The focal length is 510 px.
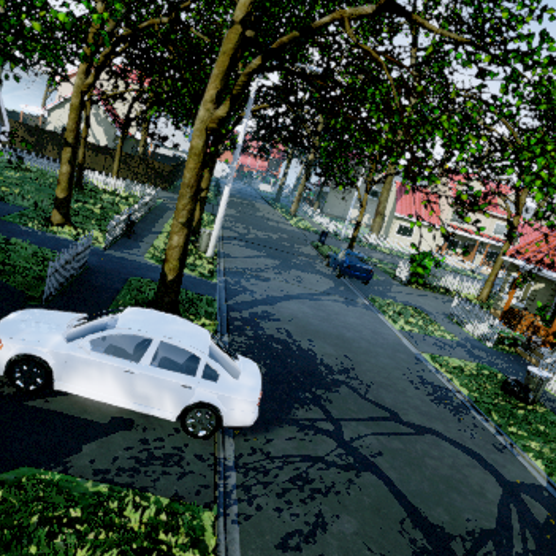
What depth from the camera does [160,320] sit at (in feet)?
28.0

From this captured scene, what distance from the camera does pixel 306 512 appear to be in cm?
720

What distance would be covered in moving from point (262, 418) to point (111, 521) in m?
4.05

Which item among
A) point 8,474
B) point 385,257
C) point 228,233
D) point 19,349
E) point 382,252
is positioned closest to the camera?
point 8,474

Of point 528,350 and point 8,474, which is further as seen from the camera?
point 528,350

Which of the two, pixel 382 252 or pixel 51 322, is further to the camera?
pixel 382 252

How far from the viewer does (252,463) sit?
7998mm

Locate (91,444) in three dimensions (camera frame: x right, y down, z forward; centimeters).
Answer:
(-268, 238, 703)

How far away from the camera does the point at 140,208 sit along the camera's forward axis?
24.9 meters

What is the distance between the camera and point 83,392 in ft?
25.4

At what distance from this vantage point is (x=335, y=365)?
44.6 ft

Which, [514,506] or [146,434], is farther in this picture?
[514,506]

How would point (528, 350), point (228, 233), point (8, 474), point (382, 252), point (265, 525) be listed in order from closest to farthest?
point (8, 474), point (265, 525), point (528, 350), point (228, 233), point (382, 252)

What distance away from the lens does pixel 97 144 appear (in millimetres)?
42784

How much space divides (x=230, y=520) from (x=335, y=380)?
6260 millimetres

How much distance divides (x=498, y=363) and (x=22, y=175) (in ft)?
83.6

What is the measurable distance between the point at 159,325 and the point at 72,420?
6.43 feet

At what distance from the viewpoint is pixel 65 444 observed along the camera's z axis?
685 cm

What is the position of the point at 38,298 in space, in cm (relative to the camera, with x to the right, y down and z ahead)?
(-560, 51, 1158)

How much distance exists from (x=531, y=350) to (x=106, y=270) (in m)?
16.7

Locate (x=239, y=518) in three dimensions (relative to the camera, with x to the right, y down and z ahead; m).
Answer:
(-0.53, 3.25, 6.67)

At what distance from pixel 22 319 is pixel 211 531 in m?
4.56

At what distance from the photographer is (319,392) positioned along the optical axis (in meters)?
11.5
